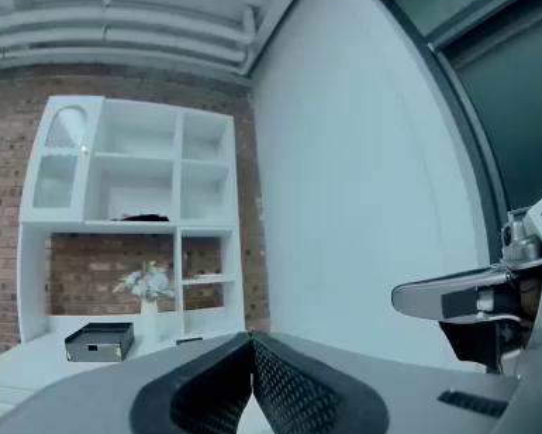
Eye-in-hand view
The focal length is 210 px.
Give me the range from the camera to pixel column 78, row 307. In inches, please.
30.4 inches

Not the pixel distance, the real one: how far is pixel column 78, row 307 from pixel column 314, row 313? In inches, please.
47.7 inches

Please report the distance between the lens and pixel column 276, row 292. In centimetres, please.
126.4 centimetres

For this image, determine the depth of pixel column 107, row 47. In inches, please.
38.1 inches

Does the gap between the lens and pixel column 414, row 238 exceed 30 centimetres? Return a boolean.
true

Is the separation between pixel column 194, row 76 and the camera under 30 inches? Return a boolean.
false

